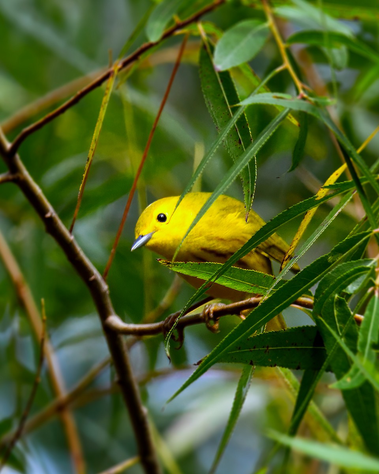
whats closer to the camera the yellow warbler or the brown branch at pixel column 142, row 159 the brown branch
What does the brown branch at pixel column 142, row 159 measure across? roughly 0.2 centimetres
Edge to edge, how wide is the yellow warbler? roughly 6.0 centimetres
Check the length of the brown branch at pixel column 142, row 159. roughly 13.8 centimetres
